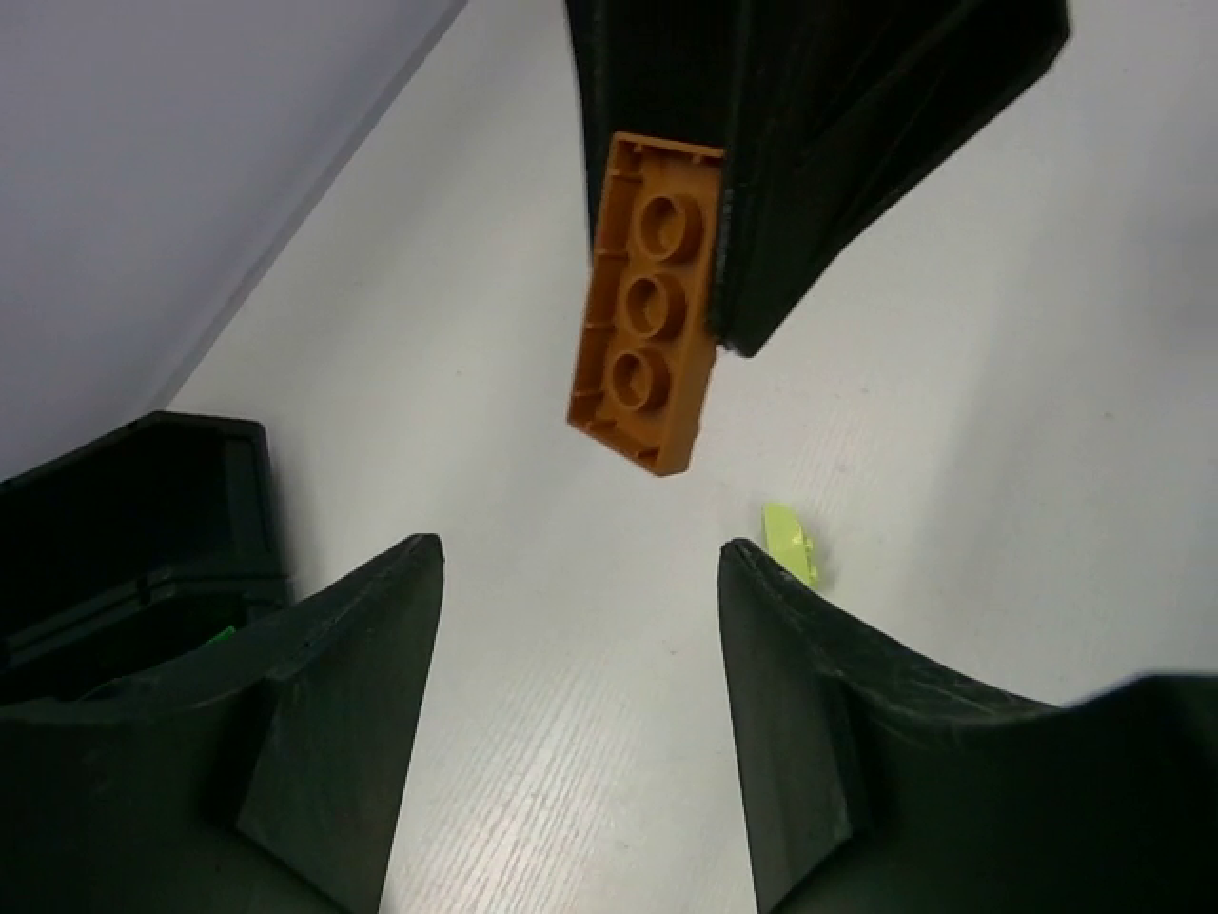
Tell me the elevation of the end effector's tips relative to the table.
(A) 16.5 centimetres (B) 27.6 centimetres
B

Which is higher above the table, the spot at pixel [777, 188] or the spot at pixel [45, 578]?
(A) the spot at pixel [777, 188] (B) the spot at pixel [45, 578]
A

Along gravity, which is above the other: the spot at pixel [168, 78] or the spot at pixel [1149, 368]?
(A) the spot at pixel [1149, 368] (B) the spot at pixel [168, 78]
B

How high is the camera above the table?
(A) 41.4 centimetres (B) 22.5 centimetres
A

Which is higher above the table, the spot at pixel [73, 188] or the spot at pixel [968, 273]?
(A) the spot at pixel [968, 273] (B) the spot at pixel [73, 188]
B

